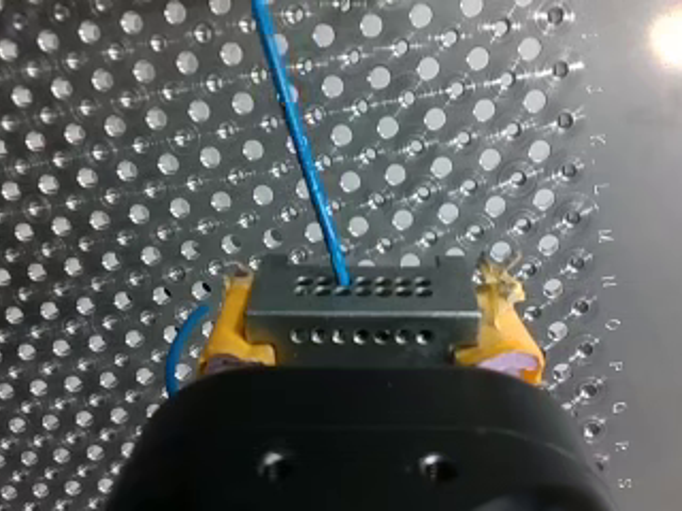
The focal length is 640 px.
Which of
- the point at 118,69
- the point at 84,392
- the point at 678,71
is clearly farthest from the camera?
the point at 84,392

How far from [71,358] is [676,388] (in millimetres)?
310

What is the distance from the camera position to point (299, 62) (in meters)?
0.30

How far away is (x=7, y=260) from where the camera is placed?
332mm

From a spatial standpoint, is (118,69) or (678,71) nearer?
(678,71)

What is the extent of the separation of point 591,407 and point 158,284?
0.754ft

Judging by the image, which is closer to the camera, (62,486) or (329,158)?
(329,158)

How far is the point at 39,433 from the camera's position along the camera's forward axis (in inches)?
14.13

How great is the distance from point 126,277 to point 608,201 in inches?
9.38

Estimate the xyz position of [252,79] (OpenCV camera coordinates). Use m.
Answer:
(-0.042, -0.083, 0.308)

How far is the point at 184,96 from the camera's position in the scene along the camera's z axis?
12.31 inches

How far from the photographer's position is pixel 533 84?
0.948 feet

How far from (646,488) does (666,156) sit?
0.565ft

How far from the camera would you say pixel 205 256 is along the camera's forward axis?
33.0 cm

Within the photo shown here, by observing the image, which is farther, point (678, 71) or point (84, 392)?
point (84, 392)

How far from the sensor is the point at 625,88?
0.929ft

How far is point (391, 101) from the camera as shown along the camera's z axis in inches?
11.86

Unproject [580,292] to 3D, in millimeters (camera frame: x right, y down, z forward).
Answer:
(117, 18, 309)

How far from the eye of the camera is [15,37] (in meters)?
0.30

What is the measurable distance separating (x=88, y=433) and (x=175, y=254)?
0.11 m

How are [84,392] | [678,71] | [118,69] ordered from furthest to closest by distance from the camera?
[84,392]
[118,69]
[678,71]

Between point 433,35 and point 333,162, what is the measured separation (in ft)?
0.24

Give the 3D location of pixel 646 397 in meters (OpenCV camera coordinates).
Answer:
(0.153, 0.071, 0.316)
